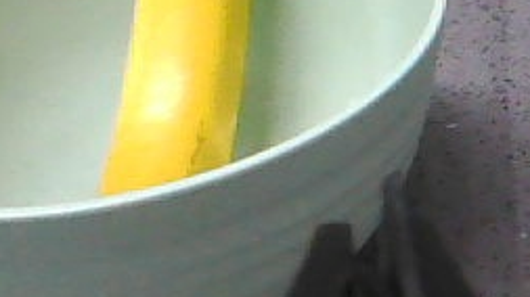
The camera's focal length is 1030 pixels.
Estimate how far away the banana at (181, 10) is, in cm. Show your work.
True size ~ 3.9 cm
Edge pixels: (134, 3), (248, 22)
Apparent size = sqrt((248 - 134)**2 + (22 - 3)**2) = 116 px
Depth = focal length * true size / apparent size = 1030 * 3.9 / 116 = 34.6 cm
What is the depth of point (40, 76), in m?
0.396
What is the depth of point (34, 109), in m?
0.392
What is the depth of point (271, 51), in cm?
40.3
